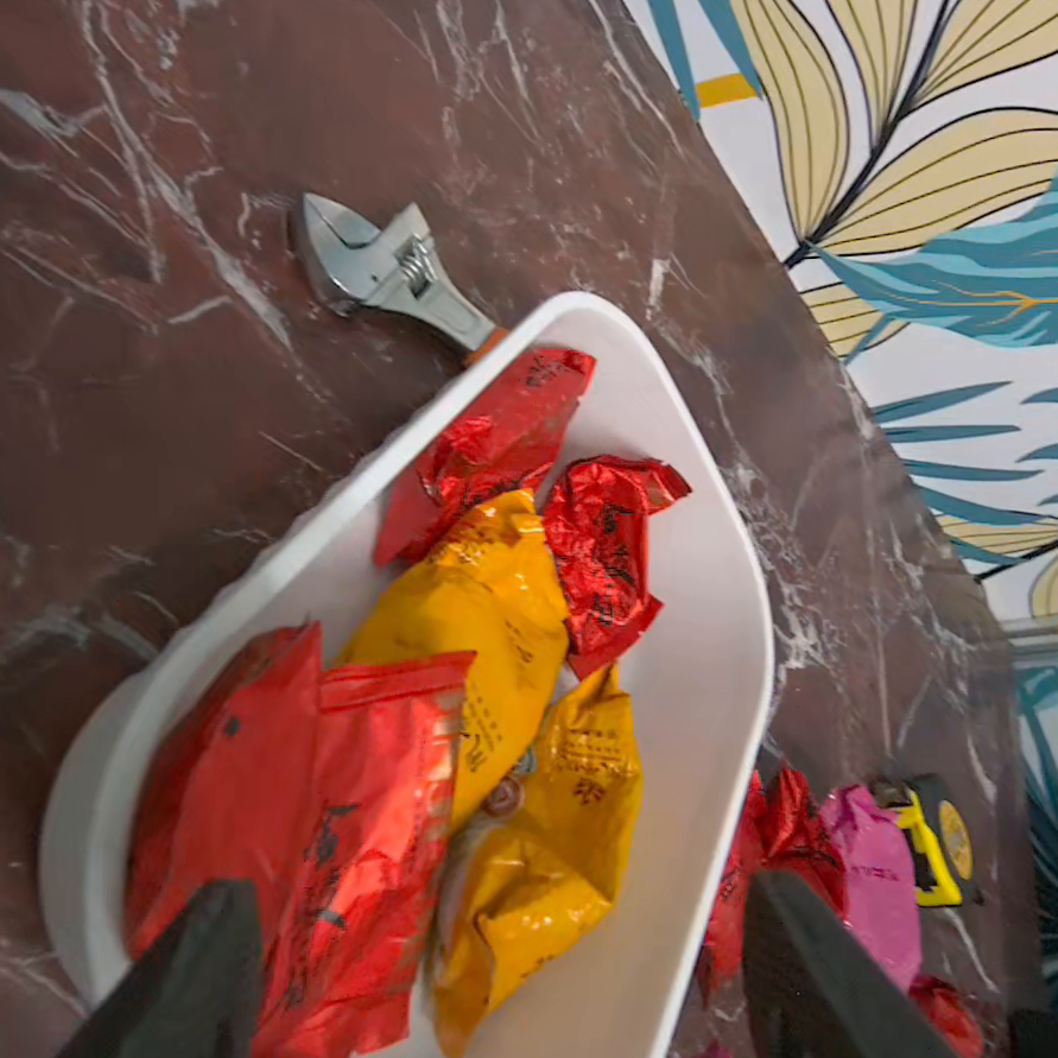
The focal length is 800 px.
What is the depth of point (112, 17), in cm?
23.8
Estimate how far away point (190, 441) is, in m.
0.22
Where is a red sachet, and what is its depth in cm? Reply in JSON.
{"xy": [496, 450], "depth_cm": 23.7}
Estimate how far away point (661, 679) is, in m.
0.32
